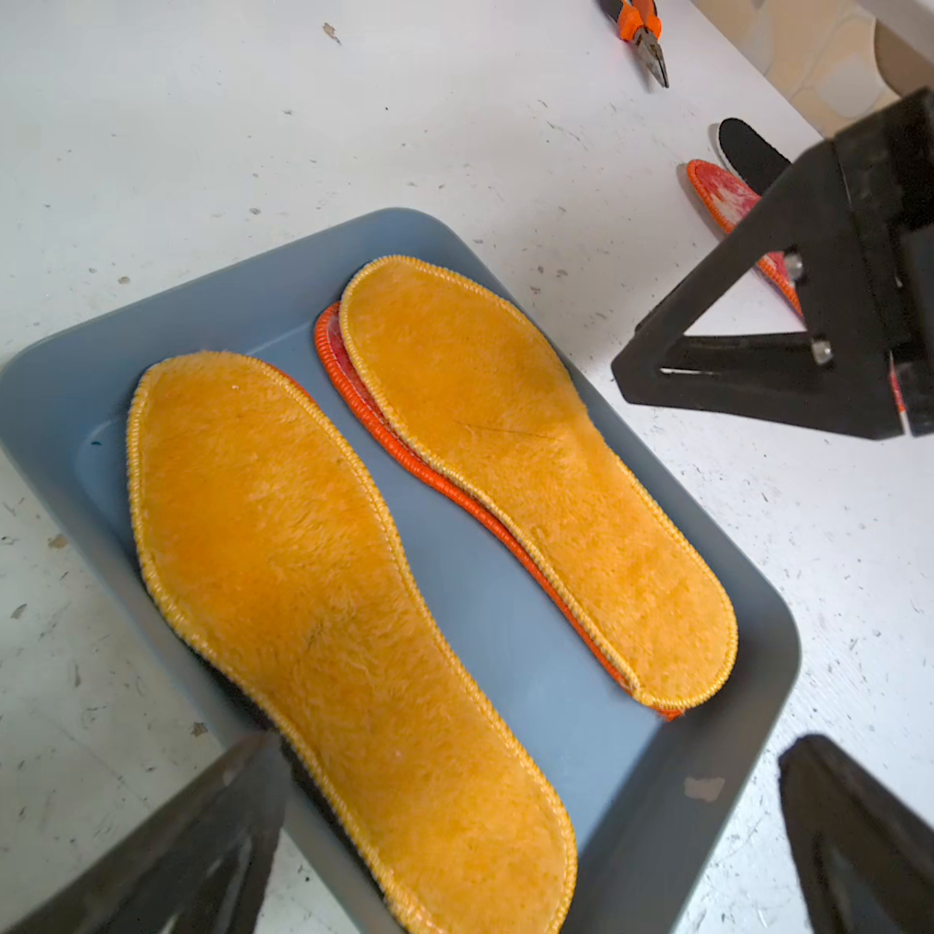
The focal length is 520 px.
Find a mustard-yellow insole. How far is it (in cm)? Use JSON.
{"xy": [464, 374], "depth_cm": 24.2}
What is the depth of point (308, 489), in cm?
19.8
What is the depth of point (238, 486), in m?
0.19
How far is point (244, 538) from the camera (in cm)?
18.5
